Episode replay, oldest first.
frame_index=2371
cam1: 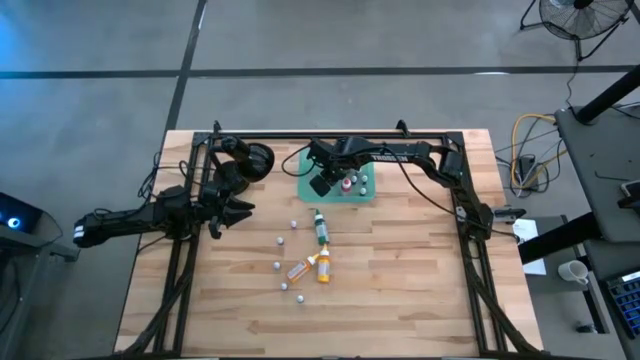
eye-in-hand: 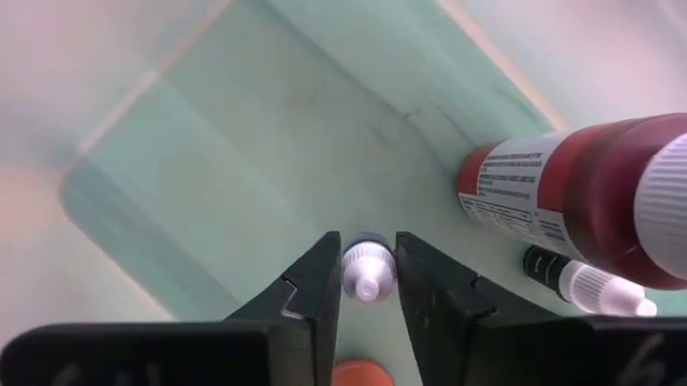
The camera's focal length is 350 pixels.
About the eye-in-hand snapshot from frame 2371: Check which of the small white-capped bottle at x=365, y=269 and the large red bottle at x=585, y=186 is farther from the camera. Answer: the small white-capped bottle
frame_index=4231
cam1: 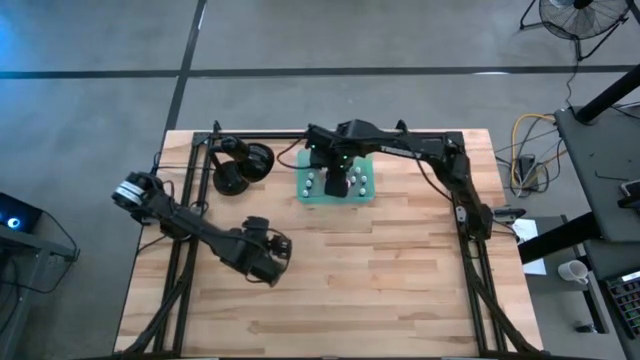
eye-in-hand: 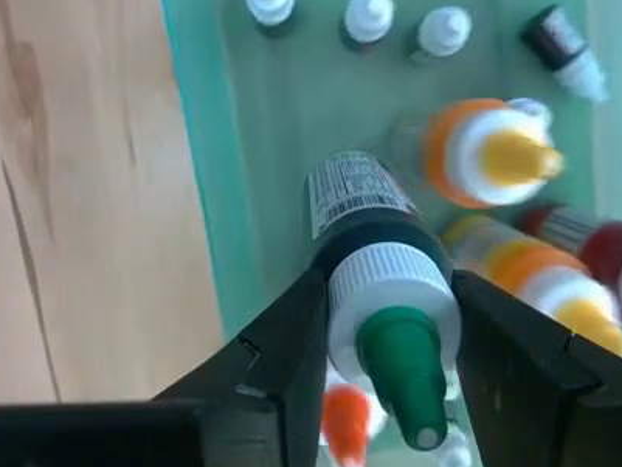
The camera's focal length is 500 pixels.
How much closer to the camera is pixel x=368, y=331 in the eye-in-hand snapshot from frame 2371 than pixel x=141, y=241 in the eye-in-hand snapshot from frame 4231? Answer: 9.3 cm
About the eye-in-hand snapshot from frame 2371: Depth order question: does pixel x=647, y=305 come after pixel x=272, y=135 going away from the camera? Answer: no
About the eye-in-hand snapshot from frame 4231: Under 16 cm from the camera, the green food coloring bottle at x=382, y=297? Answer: yes
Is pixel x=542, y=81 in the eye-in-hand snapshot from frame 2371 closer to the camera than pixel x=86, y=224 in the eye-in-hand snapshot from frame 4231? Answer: yes
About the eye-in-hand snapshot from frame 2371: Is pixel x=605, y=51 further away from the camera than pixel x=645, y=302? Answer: yes
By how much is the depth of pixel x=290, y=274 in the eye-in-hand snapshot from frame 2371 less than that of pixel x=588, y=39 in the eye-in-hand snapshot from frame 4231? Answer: 14.5 cm
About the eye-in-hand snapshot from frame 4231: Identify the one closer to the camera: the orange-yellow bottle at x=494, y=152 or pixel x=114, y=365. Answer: the orange-yellow bottle at x=494, y=152
